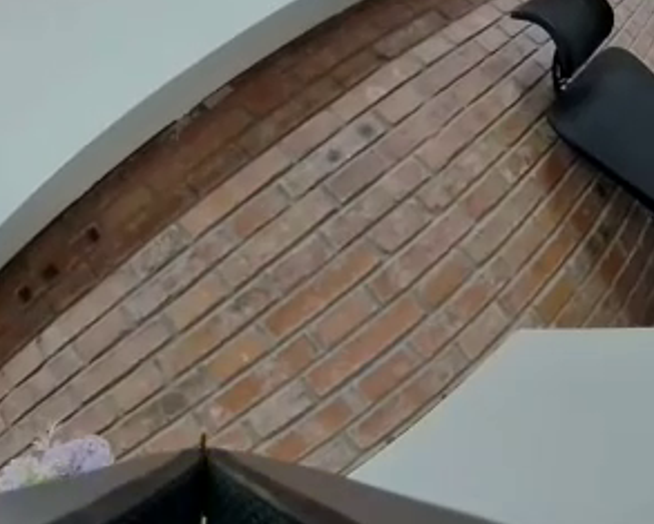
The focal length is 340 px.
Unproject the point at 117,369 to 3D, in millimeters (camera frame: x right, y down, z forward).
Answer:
(-365, 196, 503)

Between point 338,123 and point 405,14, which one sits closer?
point 338,123

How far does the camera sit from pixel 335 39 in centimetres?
70.4

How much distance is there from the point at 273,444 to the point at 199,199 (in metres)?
0.461

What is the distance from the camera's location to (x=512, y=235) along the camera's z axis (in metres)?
0.678

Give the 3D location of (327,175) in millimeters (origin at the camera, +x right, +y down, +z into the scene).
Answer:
(4, -160, 636)

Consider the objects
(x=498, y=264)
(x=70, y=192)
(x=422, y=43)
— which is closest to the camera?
(x=70, y=192)

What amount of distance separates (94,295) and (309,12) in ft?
2.272

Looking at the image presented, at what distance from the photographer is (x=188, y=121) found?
2.010 ft

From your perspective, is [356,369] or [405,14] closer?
[356,369]

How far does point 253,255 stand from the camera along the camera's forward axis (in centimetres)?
58.4

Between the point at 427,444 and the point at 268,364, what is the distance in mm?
283

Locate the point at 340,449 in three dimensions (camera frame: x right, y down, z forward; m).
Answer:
(0.038, 0.317, 0.548)

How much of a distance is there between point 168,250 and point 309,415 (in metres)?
0.384

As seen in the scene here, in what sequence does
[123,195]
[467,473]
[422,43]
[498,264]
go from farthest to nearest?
[422,43] → [498,264] → [123,195] → [467,473]

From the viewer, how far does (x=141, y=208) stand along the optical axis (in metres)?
0.566

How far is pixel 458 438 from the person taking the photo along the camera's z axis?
0.471 metres

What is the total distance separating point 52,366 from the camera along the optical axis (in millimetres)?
477

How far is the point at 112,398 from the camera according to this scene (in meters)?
0.491

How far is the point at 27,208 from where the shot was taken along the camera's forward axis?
0.410 m

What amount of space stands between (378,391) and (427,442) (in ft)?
0.381

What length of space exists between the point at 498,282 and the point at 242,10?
26.32 inches

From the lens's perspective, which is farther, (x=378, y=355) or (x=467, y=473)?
(x=378, y=355)
